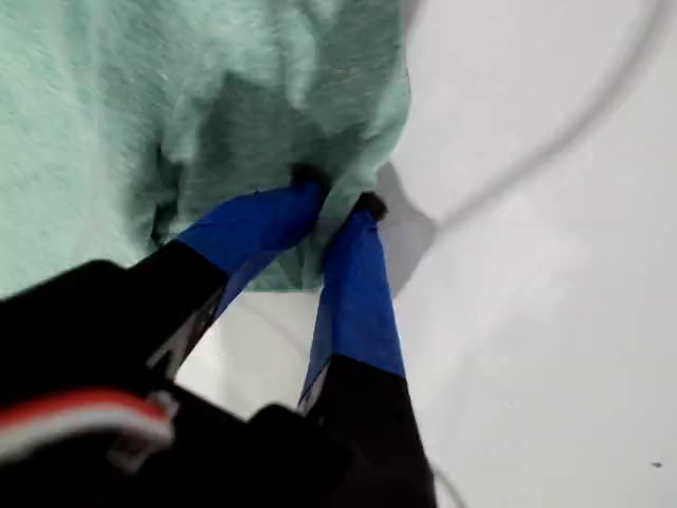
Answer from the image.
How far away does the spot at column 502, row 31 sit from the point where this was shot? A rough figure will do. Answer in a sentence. The scene depth at the spot at column 502, row 31 is 6 inches.
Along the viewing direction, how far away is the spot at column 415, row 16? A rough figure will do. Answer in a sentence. Measured from the camera, the spot at column 415, row 16 is 6 inches away.
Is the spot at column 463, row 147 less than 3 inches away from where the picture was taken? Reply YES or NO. NO
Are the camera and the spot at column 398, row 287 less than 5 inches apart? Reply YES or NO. NO
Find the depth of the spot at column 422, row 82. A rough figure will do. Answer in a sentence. The depth of the spot at column 422, row 82 is 6 inches.
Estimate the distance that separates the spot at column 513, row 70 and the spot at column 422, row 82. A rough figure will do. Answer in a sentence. In the real scene, the spot at column 513, row 70 and the spot at column 422, row 82 are separated by 1 inch, point to point.
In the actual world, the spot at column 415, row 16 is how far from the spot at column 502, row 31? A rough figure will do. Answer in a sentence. The actual distance between the spot at column 415, row 16 and the spot at column 502, row 31 is close to 1 inch.
